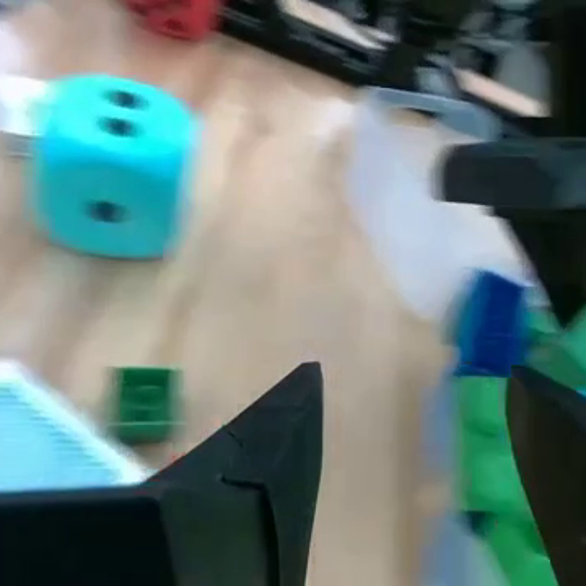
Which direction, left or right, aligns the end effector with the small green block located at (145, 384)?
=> Left.
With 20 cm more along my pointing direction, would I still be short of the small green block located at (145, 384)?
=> No.
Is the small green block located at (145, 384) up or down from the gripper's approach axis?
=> Down.
